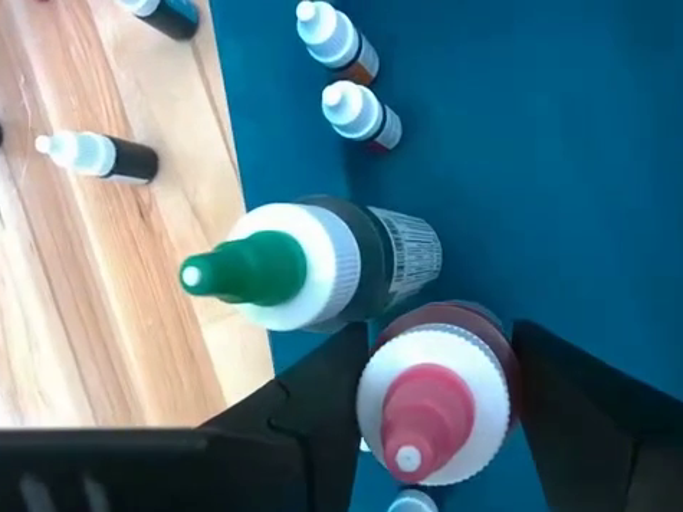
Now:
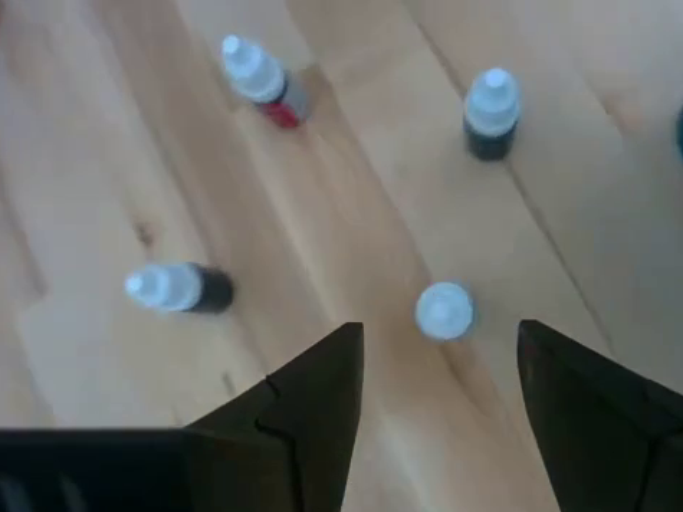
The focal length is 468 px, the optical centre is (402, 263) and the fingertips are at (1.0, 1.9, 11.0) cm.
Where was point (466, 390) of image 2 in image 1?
[148, 228]
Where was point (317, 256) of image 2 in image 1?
[59, 113]
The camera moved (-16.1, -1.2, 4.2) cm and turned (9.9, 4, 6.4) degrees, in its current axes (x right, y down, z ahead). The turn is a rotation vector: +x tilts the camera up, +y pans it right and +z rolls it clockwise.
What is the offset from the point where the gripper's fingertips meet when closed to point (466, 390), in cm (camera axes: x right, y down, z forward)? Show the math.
Same point in image 1: (148, 228)
Lens distortion: small
Corrected for the turn = (148, 228) rotated by (-9.9, -4, -6.4) degrees = (104, 341)
Parallax in x = 104 - 466 = -362 px
Pixels from centre = 104 - 402 = -298 px
Depth = (focal length · move right - pixels from centre · move ahead) / parallax = (468 · (-16.1) - (-298) · 4.2) / (-362) = (-7534.8 - (-1251.6)) / (-362) = -6283.2 / (-362) = 17.4 cm
Right of the camera = (x - centre x) · depth / focal length = (466 - 402) · 17.4 / 468 = 2.4 cm
Down from the camera = (y - centre y) · depth / focal length = (390 - 263) · 17.4 / 468 = 4.7 cm
Offset = (right, down, depth) - fingertips = (2.4, 4.7, 17.4) - (1.0, 1.9, 11.0) = (1.4, 2.8, 6.4) cm
Would the fingertips close on that exact spot? no
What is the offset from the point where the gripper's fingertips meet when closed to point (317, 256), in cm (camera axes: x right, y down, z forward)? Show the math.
Same point in image 1: (59, 113)
Lens distortion: small
Corrected for the turn = (59, 113) rotated by (-9.9, -4, -6.4) degrees = (8, 234)
Parallax in x = 8 - 317 = -309 px
Pixels from centre = 8 - 402 = -394 px
Depth = (focal length · move right - pixels from centre · move ahead) / parallax = (468 · (-16.1) - (-394) · 4.2) / (-309) = (-7534.8 - (-1654.8)) / (-309) = -5880 / (-309) = 19.0 cm
Right of the camera = (x - centre x) · depth / focal length = (317 - 402) · 19.0 / 468 = -3.5 cm
Down from the camera = (y - centre y) · depth / focal length = (256 - 263) · 19.0 / 468 = -0.3 cm
Offset = (right, down, depth) - fingertips = (-3.5, -0.3, 19.0) - (1.0, 1.9, 11.0) = (-4.5, -2.2, 8.0) cm
Would the fingertips close on that exact spot? no
